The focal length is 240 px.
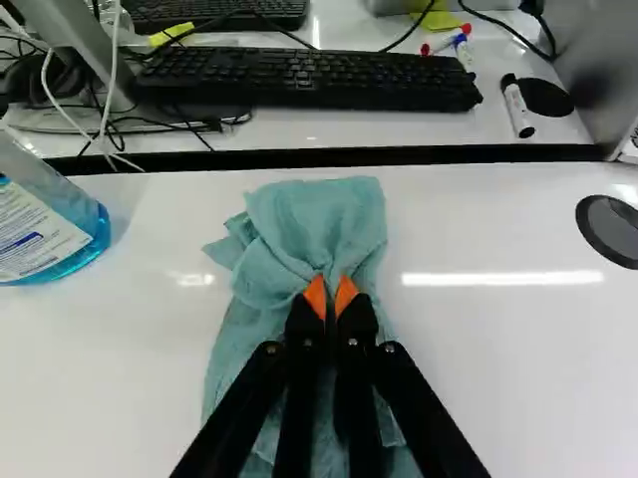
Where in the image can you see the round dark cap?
(612, 228)

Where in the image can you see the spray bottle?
(47, 230)

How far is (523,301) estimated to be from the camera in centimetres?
20.8

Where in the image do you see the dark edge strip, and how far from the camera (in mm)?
(399, 155), 290 mm

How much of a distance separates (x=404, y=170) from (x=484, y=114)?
0.156 metres

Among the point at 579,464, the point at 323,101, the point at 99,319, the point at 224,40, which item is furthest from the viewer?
the point at 224,40

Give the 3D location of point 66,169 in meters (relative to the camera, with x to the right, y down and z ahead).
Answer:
(-0.329, -0.098, 0.290)

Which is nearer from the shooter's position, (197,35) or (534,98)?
(534,98)

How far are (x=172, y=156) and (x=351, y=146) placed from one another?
215mm

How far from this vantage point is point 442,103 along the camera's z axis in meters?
0.302

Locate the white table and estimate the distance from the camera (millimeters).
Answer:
[508, 378], 181 millimeters

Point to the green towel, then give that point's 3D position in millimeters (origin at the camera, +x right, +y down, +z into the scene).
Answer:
(317, 224), at (-8, -17, 179)

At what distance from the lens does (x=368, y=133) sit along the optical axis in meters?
0.299

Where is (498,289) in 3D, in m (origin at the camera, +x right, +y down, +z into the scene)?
(0.154, 0.038, 0.213)

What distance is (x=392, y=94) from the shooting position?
0.976 feet

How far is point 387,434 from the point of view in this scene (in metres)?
0.139

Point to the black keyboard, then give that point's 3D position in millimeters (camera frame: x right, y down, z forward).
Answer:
(309, 80), at (-24, -214, 303)

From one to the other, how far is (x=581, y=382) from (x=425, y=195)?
20.4 centimetres

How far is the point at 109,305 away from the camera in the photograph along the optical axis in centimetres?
20.6

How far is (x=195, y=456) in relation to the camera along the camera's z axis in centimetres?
7.9

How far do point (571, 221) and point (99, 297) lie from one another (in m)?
0.468

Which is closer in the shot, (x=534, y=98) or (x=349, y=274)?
(x=349, y=274)

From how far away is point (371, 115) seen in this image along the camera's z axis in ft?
1.034
